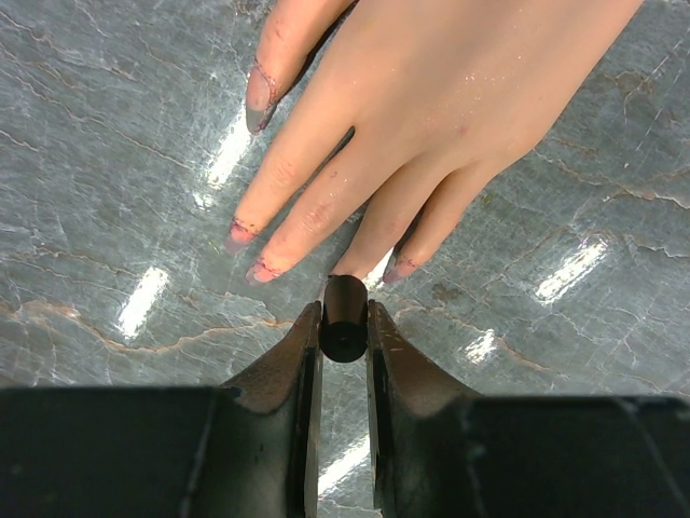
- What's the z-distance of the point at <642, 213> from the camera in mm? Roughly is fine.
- I'd say 171 mm.
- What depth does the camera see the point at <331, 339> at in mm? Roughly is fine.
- The camera is 132 mm from the point at <331, 339>.
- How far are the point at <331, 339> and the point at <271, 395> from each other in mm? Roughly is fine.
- My estimate is 57 mm.
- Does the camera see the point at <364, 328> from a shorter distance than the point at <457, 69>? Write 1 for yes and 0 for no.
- 0
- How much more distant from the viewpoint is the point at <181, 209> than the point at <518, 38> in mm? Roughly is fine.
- Around 69 mm deeper.
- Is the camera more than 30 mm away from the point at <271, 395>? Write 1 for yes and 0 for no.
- 1
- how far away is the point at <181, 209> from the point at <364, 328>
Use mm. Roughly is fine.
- Close to 96 mm.
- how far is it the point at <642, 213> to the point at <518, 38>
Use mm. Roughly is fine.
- My estimate is 107 mm.
